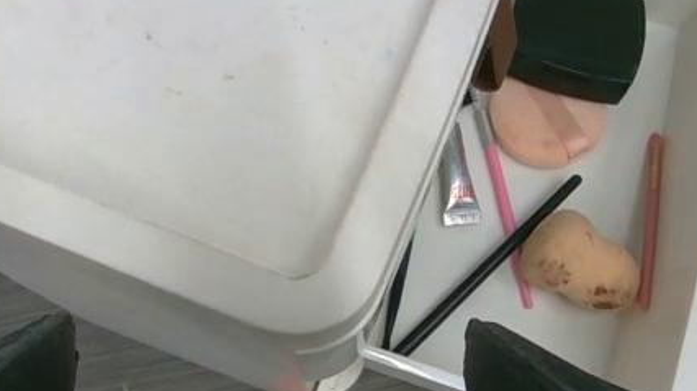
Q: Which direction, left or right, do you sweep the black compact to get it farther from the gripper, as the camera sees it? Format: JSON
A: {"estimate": "right"}
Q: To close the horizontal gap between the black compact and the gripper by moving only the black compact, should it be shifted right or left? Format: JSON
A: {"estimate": "left"}
